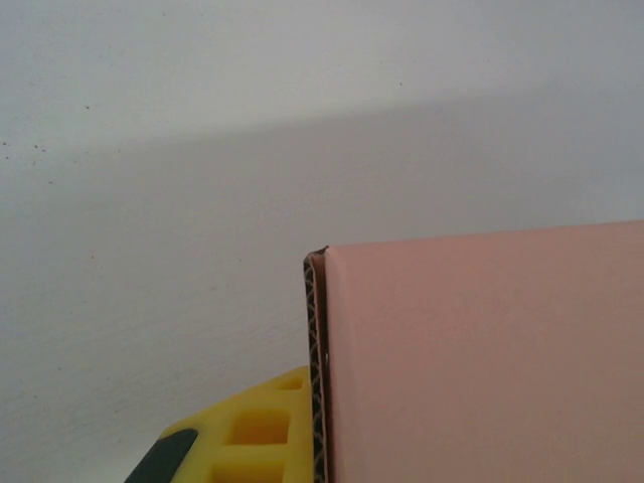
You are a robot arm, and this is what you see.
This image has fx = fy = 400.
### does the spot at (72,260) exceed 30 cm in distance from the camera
no

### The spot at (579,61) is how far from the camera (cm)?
It's roughly 36.6 cm from the lens.

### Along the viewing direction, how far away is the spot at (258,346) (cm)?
16.4 cm from the camera.

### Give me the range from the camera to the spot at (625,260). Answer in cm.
7.1 cm.

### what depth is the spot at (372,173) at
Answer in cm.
Somewhere near 22.1 cm.

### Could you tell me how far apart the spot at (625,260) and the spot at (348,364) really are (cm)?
Close to 5.5 cm.

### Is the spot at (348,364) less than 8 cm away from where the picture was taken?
yes

